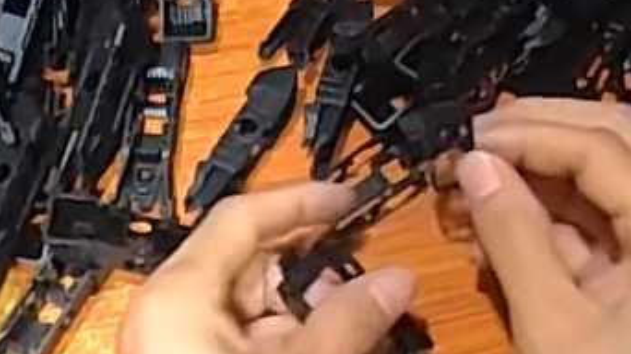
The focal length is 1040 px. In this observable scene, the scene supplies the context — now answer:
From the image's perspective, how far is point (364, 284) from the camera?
0.981ft

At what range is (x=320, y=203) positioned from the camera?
1.025ft

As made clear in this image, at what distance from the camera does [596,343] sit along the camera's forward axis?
27.5 cm

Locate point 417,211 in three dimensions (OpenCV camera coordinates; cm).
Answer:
(3.4, 1.1, 35.7)

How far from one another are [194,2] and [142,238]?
9.9 centimetres

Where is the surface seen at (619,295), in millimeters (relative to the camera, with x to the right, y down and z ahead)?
(79, 31, 279)

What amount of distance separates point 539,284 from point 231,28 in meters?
0.163

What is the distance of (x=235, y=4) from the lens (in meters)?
0.393

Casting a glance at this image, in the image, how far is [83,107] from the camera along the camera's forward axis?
1.120 ft

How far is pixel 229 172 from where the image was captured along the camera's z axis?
0.342 m

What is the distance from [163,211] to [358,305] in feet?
0.289

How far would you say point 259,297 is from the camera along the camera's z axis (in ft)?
1.024

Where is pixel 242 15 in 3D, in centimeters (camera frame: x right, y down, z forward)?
(-2.8, -6.1, 39.1)

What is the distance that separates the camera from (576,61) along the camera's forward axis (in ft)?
1.227

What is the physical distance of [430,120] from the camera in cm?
36.1
